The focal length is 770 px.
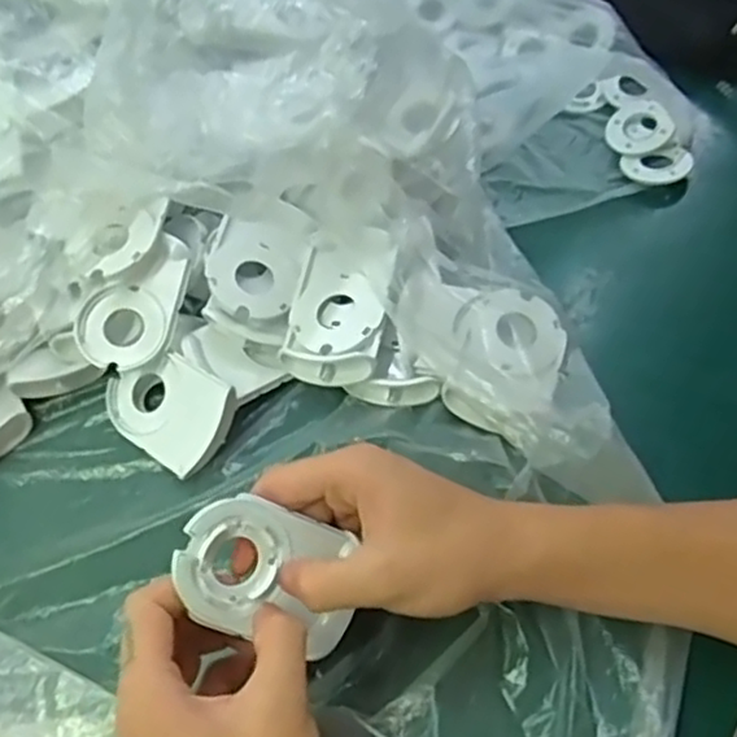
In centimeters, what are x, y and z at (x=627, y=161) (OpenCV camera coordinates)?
(17.3, -13.9, 51.8)

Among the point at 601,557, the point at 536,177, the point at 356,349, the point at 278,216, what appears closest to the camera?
the point at 601,557

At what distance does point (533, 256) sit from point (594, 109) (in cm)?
15.1

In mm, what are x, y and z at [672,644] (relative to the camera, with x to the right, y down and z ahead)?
(136, 123, 345)

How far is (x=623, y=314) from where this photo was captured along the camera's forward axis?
460mm

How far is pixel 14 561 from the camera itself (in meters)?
0.420

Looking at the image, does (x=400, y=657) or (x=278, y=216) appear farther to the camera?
(x=278, y=216)

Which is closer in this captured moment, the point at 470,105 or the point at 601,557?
the point at 601,557

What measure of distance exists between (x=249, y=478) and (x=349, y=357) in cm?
8.5

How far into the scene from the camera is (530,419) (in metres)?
0.388

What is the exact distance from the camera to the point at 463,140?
48.4cm

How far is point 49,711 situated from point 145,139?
27.7cm

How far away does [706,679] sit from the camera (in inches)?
13.38

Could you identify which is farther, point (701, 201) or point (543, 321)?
point (701, 201)

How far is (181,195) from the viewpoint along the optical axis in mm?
360

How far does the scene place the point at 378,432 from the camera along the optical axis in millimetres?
413

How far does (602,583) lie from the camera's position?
324 mm

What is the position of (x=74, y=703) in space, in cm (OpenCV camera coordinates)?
(-13.6, 15.6, 35.9)

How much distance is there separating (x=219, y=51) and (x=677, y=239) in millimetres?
321

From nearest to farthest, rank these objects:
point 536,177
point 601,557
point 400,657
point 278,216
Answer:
point 601,557
point 400,657
point 278,216
point 536,177

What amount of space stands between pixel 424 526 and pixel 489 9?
1.475 feet

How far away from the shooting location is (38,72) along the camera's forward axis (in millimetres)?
456

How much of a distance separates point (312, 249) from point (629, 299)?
0.640 ft
